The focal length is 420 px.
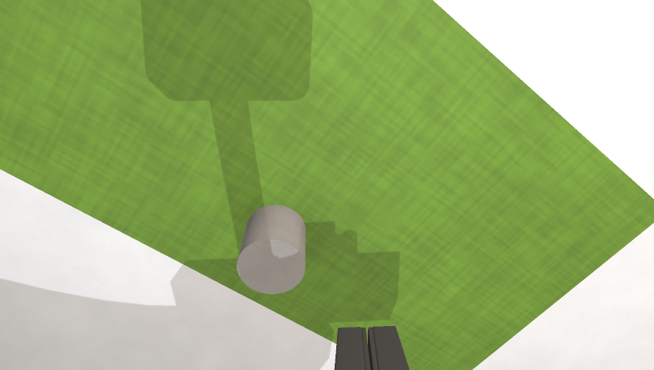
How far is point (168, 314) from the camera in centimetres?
29.8

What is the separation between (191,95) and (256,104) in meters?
0.035

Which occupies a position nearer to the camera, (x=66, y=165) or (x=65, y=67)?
(x=65, y=67)

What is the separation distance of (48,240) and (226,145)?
0.135 metres

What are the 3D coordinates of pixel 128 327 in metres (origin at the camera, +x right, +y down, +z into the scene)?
(-0.143, 0.103, 0.302)

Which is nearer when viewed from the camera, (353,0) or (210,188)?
(353,0)

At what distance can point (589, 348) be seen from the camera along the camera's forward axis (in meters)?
0.329

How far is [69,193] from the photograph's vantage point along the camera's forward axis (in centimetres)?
25.1

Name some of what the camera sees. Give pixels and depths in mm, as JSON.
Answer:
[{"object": "cylinder", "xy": [273, 250], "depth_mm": 229}]

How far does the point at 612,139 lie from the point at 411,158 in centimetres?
12.2

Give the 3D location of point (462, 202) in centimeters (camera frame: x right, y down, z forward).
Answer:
(8.6, 1.1, 26.4)

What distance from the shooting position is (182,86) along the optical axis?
0.739 ft

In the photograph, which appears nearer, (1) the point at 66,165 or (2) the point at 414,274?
(1) the point at 66,165

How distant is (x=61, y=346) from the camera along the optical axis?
307mm

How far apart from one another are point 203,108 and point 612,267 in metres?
0.294

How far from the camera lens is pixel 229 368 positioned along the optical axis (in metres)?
0.324

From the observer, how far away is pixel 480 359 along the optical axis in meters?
0.328

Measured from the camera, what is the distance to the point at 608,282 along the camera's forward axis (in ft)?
0.984
